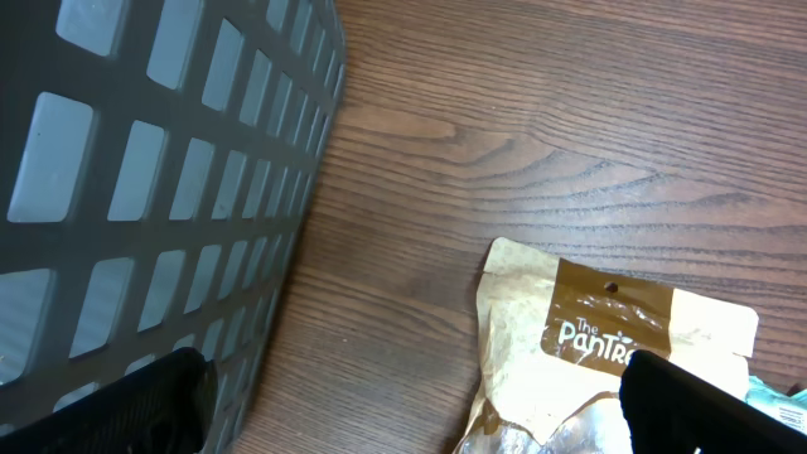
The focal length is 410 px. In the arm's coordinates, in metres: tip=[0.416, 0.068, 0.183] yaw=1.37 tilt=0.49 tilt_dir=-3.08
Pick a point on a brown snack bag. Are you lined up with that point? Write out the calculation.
Brown snack bag: pixel (570, 315)
Where the gripper would land: (441, 282)
Error right in the picture ≈ 0.078 m
Error up in the picture ≈ -0.015 m
Picture right, in the arm's axes = (cos(yaw), sin(yaw)) = (cos(1.37), sin(1.37)) = (0.199, 0.980)
Picture up, in the arm's axes = (-sin(yaw), cos(yaw)) = (-0.980, 0.199)
Move = error right × picture right + error up × picture up = 0.078 × (0.199, 0.980) + (-0.015) × (-0.980, 0.199) = (0.030, 0.073) m
New position = tip + move = (0.416, 0.068) + (0.030, 0.073) = (0.446, 0.141) m
Distance to move = √(0.030² + 0.073²) = 0.079 m
Lined up (within 0.02 m)? 0.079 ≥ 0.02, so no
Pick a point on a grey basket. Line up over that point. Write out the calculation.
Grey basket: pixel (172, 95)
Where the gripper would land: (441, 282)
Error right in the picture ≈ -0.067 m
Error up in the picture ≈ 0.071 m
Picture right, in the arm's axes = (cos(yaw), sin(yaw)) = (cos(1.37), sin(1.37)) = (0.199, 0.980)
Picture up, in the arm's axes = (-sin(yaw), cos(yaw)) = (-0.980, 0.199)
Move = error right × picture right + error up × picture up = -0.067 × (0.199, 0.980) + 0.071 × (-0.980, 0.199) = (-0.083, -0.052) m
New position = tip + move = (0.416, 0.068) + (-0.083, -0.052) = (0.333, 0.016) m
Distance to move = √((-0.083)² + (-0.052)²) = 0.098 m
Lined up before the move (within 0.02 m)? 0.098 ≥ 0.02, so no
